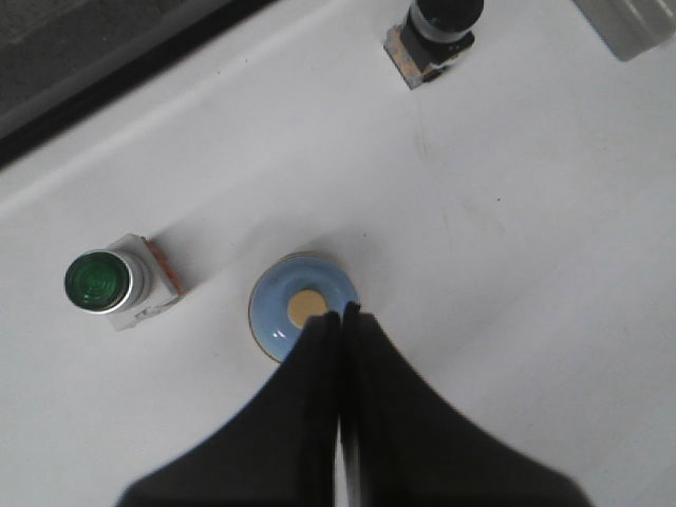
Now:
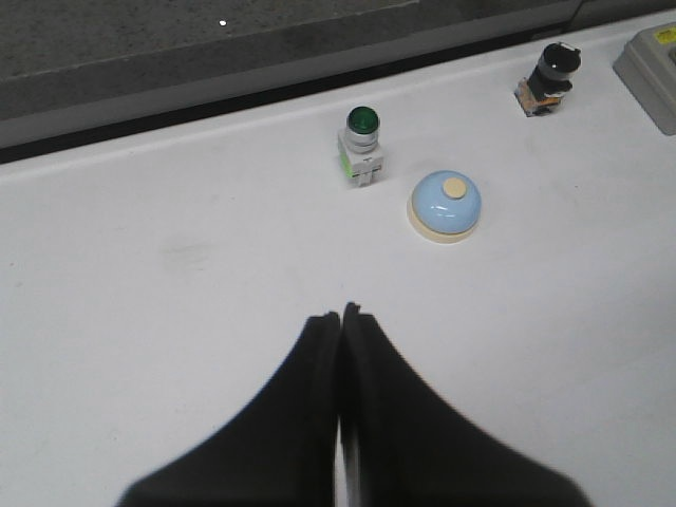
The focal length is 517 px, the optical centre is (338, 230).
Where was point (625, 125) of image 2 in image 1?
[562, 58]
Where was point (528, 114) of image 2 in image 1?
[411, 84]
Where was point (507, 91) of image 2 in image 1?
[375, 41]
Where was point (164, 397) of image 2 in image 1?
out of view
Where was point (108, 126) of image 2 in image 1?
out of view
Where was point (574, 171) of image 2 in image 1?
[495, 170]
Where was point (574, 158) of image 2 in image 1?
[492, 147]
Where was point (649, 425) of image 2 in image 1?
out of view
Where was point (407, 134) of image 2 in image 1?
[224, 180]
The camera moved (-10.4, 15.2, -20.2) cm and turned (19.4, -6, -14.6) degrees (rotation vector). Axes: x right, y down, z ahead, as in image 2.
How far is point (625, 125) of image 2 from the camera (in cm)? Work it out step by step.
In image 1: (562, 58)
Lens distortion: small
Corrected for the turn = (562, 58) rotated by (-19.4, 6, 14.6) degrees = (635, 302)
Disparity in y = 302 - 125 = 177 px
Pixels from centre = 302 - 230 = 72 px
Depth = (focal length * move down - pixels from centre * move ahead) / disparity = (517 * 15.2 - 72 * (-20.2)) / 177 = (7858.4 - (-1454.4)) / 177 = 9312.8 / 177 = 52.6 cm
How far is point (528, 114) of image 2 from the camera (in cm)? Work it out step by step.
In image 1: (411, 84)
Lens distortion: small
Corrected for the turn = (411, 84) rotated by (-19.4, 6, 14.6) degrees = (476, 290)
Disparity in y = 290 - 114 = 176 px
Pixels from centre = 290 - 230 = 60 px
Depth = (focal length * move down - pixels from centre * move ahead) / disparity = (517 * 15.2 - 60 * (-20.2)) / 176 = (7858.4 - (-1212)) / 176 = 9070.4 / 176 = 51.5 cm
